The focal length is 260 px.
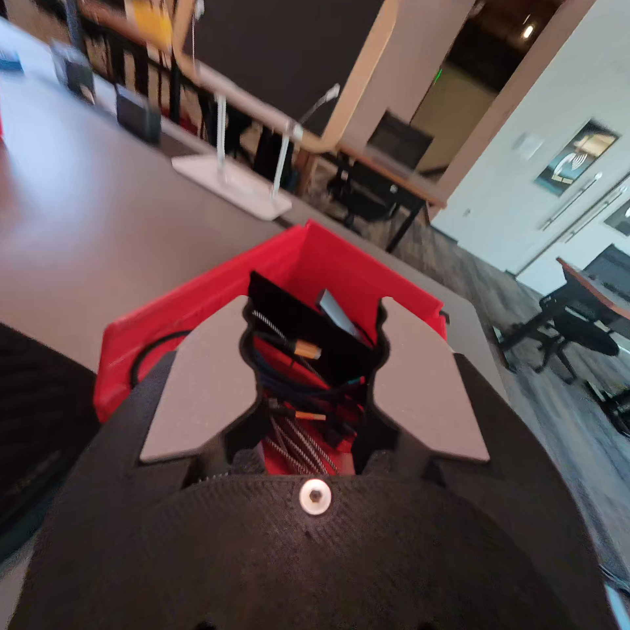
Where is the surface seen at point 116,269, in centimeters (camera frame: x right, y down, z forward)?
(-22.0, -5.0, 29.3)

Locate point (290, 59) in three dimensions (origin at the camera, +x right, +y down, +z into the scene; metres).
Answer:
(-0.040, -0.414, 0.428)

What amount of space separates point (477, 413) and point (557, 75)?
16.498 feet

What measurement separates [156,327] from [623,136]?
535.5cm

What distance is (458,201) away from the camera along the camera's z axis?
4.084 metres

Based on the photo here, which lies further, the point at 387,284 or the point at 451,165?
the point at 451,165

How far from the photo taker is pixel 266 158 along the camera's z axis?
208.8 cm

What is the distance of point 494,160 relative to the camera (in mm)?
3694

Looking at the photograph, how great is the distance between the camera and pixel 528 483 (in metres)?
0.056

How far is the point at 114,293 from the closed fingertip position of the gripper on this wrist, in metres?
0.243

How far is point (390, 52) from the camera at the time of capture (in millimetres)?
4917

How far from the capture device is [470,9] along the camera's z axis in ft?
14.451

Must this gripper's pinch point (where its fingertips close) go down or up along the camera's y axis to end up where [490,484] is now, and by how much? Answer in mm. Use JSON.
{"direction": "down", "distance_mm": 44}

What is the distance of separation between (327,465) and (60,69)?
90.2cm

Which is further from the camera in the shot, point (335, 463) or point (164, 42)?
point (164, 42)

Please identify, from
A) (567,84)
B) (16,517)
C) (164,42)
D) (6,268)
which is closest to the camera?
(16,517)

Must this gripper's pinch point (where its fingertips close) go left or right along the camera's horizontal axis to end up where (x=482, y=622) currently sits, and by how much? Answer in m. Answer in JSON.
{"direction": "right", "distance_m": 0.024}

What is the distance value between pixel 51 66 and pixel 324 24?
0.659 m

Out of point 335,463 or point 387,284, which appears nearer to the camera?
point 335,463

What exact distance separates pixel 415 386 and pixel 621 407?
352.4 cm

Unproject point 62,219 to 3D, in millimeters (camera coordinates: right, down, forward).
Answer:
(-295, -112, 310)

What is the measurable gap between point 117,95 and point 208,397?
73.4 centimetres

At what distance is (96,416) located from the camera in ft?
0.589

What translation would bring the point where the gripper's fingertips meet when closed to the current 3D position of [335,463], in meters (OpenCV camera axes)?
(0.019, 0.145, 0.099)

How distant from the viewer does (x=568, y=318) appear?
213.0 cm

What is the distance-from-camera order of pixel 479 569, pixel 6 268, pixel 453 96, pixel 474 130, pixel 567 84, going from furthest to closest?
pixel 453 96 > pixel 474 130 > pixel 567 84 > pixel 6 268 > pixel 479 569

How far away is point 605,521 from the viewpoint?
134.4cm
